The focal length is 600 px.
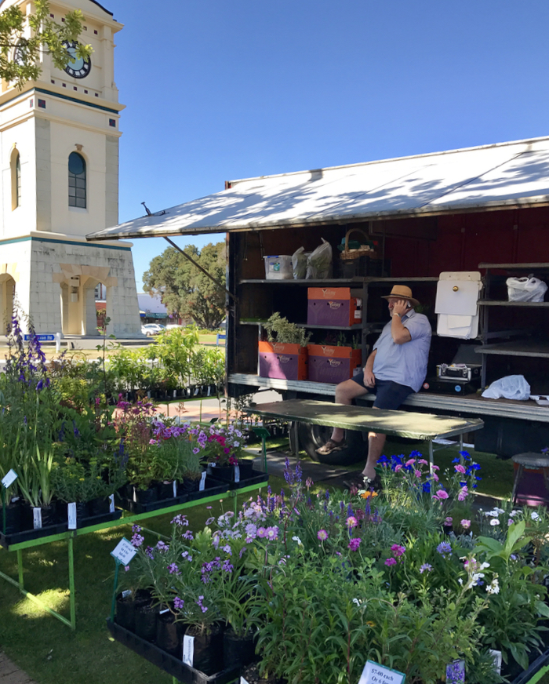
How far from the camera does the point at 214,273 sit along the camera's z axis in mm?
47250

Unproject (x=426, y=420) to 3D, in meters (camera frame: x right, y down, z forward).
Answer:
(1.31, 0.68, 5.20)

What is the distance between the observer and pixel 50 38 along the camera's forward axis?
9.88 meters

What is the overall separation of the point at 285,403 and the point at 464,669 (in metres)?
4.37

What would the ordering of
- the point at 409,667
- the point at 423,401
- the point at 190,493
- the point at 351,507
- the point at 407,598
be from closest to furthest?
the point at 409,667
the point at 407,598
the point at 351,507
the point at 190,493
the point at 423,401

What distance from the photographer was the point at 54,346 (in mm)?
23156

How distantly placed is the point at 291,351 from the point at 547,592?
4626 millimetres

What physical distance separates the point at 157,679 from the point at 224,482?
4.69 ft

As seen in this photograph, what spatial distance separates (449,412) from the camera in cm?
620

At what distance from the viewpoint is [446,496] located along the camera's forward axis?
304 centimetres

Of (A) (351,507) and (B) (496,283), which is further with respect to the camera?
(B) (496,283)

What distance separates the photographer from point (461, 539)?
9.23ft

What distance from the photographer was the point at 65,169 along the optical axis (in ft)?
86.9

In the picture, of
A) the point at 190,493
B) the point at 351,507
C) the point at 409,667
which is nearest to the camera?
the point at 409,667

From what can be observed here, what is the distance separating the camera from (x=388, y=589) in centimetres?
245

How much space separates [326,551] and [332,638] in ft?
2.23

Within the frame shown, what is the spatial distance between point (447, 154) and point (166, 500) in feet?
16.9

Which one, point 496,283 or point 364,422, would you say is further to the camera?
point 496,283

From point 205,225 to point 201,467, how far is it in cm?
320

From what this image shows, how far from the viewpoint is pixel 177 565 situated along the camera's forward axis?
2648mm

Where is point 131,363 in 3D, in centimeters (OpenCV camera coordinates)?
(-257, 39, 1077)

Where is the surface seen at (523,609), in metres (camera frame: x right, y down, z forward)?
(1.00, 1.07, 2.40)

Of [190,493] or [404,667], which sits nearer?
[404,667]
